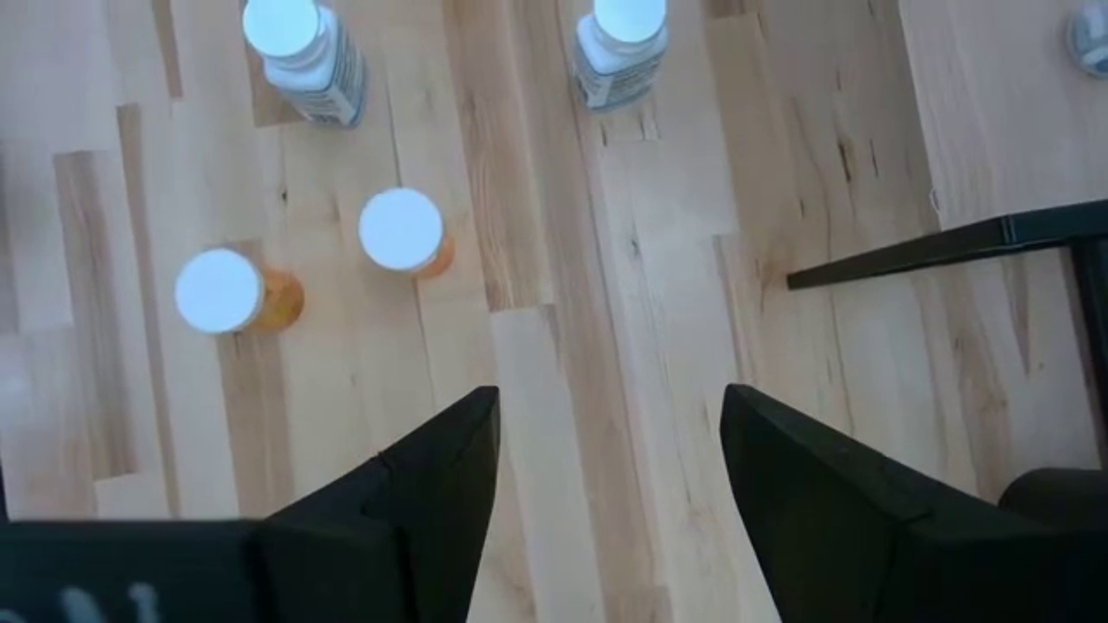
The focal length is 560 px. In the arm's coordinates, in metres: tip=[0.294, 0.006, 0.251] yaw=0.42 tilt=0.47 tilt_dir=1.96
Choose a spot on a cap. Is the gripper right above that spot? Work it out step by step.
Cap: pixel (220, 284)
Going straight down, the gripper lands at: (572, 390)
Offset right in the picture: about -0.190 m
Offset up in the picture: about 0.058 m
Picture right, in the arm's axes = (cos(yaw), sin(yaw)) = (cos(0.42), sin(0.42)) = (0.913, 0.408)
Picture up, in the arm's axes = (-sin(yaw), cos(yaw)) = (-0.408, 0.913)
Move = offset right * picture right + offset up * picture up = -0.190 * (0.913, 0.408) + 0.058 * (-0.408, 0.913) = (-0.197, -0.025) m
Target = tip + move = (0.294, 0.006) + (-0.197, -0.025) = (0.097, -0.019) m
Distance to move = sqrt((-0.197)^2 + (-0.025)^2) = 0.199 m
Lined up (within 0.02 m)? 0.199 >= 0.02, so no
